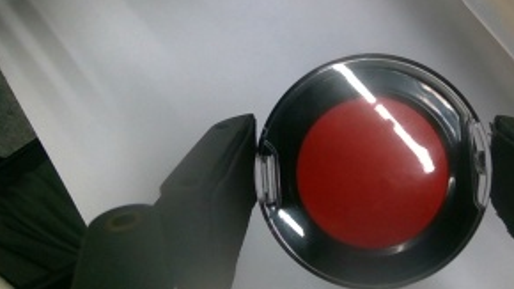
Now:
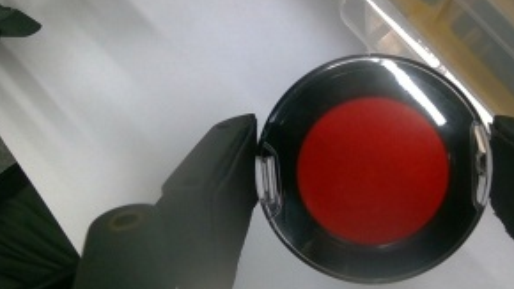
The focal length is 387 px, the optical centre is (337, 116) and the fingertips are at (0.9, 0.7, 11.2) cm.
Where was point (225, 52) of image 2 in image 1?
[268, 20]
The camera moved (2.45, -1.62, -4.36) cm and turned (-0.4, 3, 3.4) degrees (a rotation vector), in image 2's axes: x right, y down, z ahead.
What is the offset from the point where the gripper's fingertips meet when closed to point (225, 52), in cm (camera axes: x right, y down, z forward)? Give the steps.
Same point in image 1: (268, 20)
Lens distortion: small
Without the rotation = (268, 20) rotated by (0.4, -3, -3.4) degrees = (241, 21)
Disparity in y = 21 − 52 = -31 px
Pixels from centre = 21 − 116 = -95 px
Depth = (focal length × move down − pixels from centre × move ahead) ÷ disparity = (387 × (-1.62) − (-95) × (-4.36)) ÷ (-31) = (-626.94 − 414.2) ÷ (-31) = -1041.14 ÷ (-31) = 33.6 cm
Right of the camera = (x − centre x) × depth ÷ focal length = (225 − 337) × 33.6 ÷ 387 = -9.7 cm
Down from the camera = (y − centre y) × depth ÷ focal length = (52 − 116) × 33.6 ÷ 387 = -5.6 cm
Offset = (right, down, depth) − fingertips = (-9.7, -5.6, 33.6) − (0.9, 0.7, 11.2) = (-10.6, -6.3, 22.4) cm
Is that point where the fingertips would close? no
